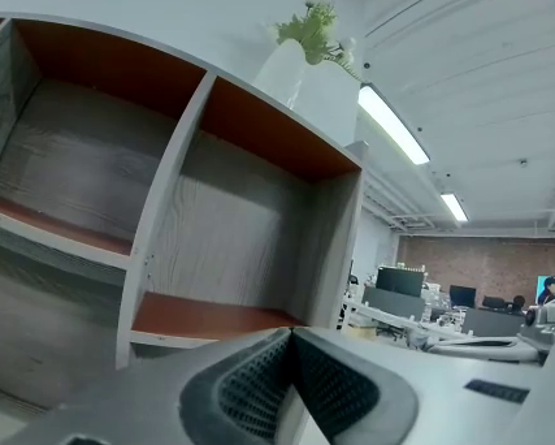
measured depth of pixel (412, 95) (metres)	1.5
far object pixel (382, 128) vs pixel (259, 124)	pixel (382, 128)
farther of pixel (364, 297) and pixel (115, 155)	pixel (364, 297)
